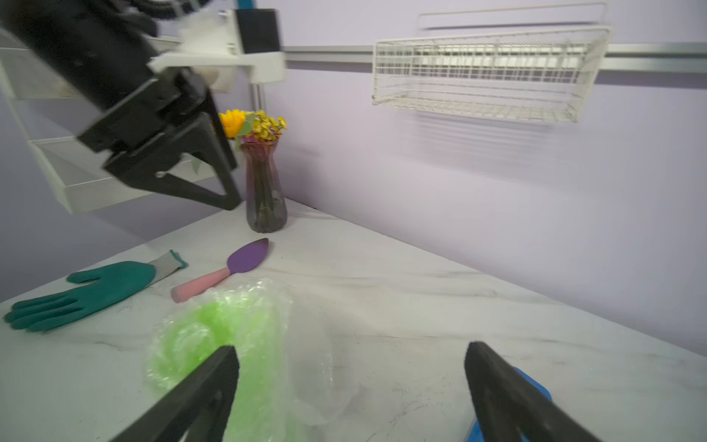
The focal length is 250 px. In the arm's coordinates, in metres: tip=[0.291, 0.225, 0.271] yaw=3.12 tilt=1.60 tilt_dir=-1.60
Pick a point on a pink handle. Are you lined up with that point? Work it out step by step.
Pink handle: pixel (180, 290)
Going straight down, the gripper lands: below the image
Offset right in the image ≈ -0.280 m
Offset up in the image ≈ 0.263 m
Image right, in the arm's axes = (cos(yaw), sin(yaw)) = (cos(3.12), sin(3.12)) = (-1.000, 0.022)
Image up, in the arm's axes = (-sin(yaw), cos(yaw)) = (-0.022, -1.000)
Move = offset right × image right + offset up × image up = -0.280 × (-1.000, 0.022) + 0.263 × (-0.022, -1.000) = (0.274, -0.269) m
New position = tip + move = (0.291, 0.225) + (0.274, -0.269) = (0.565, -0.044) m
Distance to move = √(0.274² + (-0.269)²) = 0.384 m
Lined up (within 0.02 m)? 0.384 ≥ 0.02, so no
